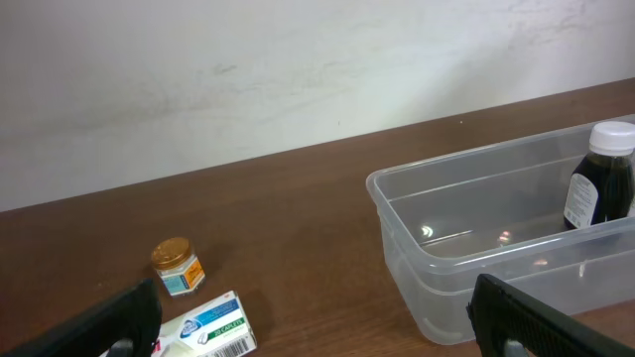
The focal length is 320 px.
To come in line with the gripper, should the white cap seen at <611, 142> be moved right or left in this photo? Answer in JSON.
Answer:
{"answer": "left"}
Toward which side of the frame must the container seen at <470, 203> be moved to get to the jar? Say left or right. Answer in JSON.
Answer:
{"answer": "left"}
After a forward step of 80 millimeters, would the gripper's fingertips sit beyond the jar? Answer in JSON.
Answer:
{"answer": false}
To reach the jar, which vertical direction in the picture must the container seen at <470, 203> travel? Answer in JSON.
Answer:
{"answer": "down"}
From the white cap seen at <611, 142>, is the jar down or up in the frame? Answer in JSON.
Answer:
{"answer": "down"}
